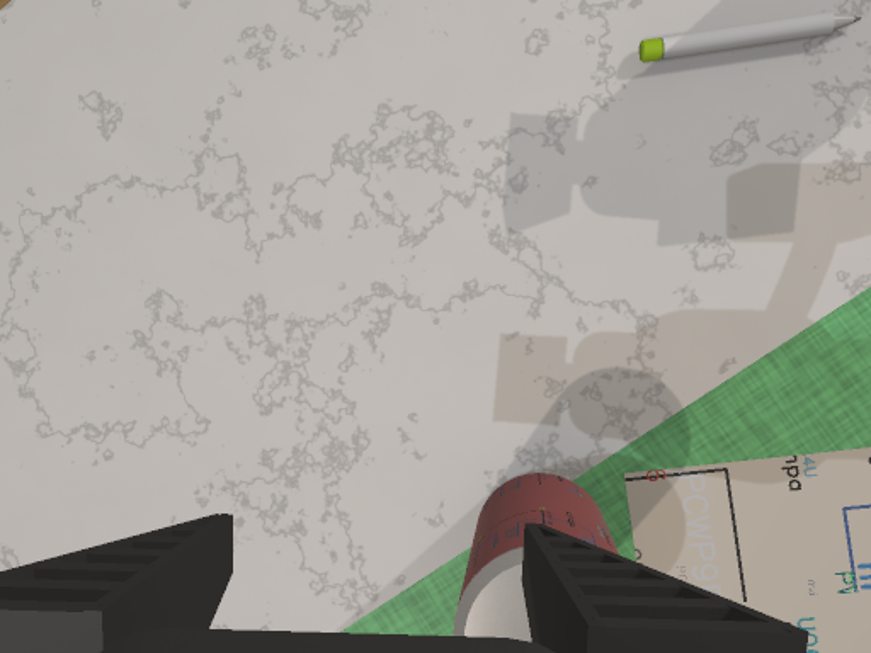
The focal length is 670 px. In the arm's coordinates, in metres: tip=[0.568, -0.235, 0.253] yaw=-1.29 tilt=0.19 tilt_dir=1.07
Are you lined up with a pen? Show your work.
Pen: pixel (744, 36)
Where the gripper would land: (461, 421)
Error right in the picture ≈ 0.131 m
Error up in the picture ≈ 0.195 m
Picture right, in the arm's axes = (cos(yaw), sin(yaw)) = (cos(-1.29), sin(-1.29)) = (0.277, -0.961)
Picture up, in the arm's axes = (-sin(yaw), cos(yaw)) = (0.961, 0.277)
Move = error right × picture right + error up × picture up = 0.131 × (0.277, -0.961) + 0.195 × (0.961, 0.277) = (0.224, -0.072) m
New position = tip + move = (0.568, -0.235) + (0.224, -0.072) = (0.792, -0.307) m
Length of the move = √(0.224² + (-0.072)²) = 0.235 m
Lined up (within 0.02 m)? 0.235 ≥ 0.02, so no
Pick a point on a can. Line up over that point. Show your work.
Can: pixel (502, 550)
Where the gripper would land: (461, 421)
Error right in the picture ≈ 0.025 m
Error up in the picture ≈ -0.027 m
Picture right, in the arm's axes = (cos(yaw), sin(yaw)) = (cos(-1.29), sin(-1.29)) = (0.277, -0.961)
Picture up, in the arm's axes = (-sin(yaw), cos(yaw)) = (0.961, 0.277)
Move = error right × picture right + error up × picture up = 0.025 × (0.277, -0.961) + (-0.027) × (0.961, 0.277) = (-0.019, -0.032) m
New position = tip + move = (0.568, -0.235) + (-0.019, -0.032) = (0.549, -0.267) m
Length of the move = √((-0.019)² + (-0.032)²) = 0.037 m
Lined up before moving (within 0.02 m)? 0.037 ≥ 0.02, so no
